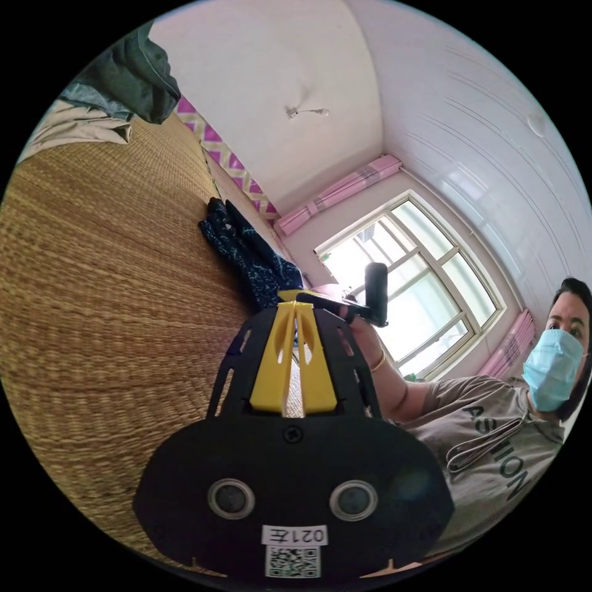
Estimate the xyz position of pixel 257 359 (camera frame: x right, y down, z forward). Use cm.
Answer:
(-1.9, 2.8, 7.9)

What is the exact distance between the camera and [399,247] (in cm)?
227.9

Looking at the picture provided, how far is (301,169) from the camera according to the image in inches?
82.93

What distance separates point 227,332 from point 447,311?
2.76m

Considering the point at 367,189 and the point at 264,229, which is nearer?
the point at 264,229

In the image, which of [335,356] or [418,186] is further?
[418,186]

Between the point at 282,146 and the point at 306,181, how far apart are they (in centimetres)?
72.7

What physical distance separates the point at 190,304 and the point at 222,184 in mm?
1175

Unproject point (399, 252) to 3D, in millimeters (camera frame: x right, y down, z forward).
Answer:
(1521, -729, 2265)

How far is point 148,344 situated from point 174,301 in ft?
0.22

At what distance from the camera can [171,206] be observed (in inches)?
9.71

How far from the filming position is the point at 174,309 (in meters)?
0.16

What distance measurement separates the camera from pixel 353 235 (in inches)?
98.29

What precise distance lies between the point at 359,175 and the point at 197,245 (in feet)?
10.00

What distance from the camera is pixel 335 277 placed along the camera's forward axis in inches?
93.21

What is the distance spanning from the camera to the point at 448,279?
6.282 ft

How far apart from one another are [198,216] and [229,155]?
77.36 inches

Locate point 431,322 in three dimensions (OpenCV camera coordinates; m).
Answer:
(1.850, 0.292, 1.960)

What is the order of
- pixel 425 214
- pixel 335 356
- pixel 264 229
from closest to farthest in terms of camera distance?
pixel 335 356
pixel 264 229
pixel 425 214

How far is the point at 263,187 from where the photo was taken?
6.923 feet

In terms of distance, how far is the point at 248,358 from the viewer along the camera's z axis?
80 millimetres

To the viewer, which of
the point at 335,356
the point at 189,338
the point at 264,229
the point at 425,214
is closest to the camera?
the point at 335,356
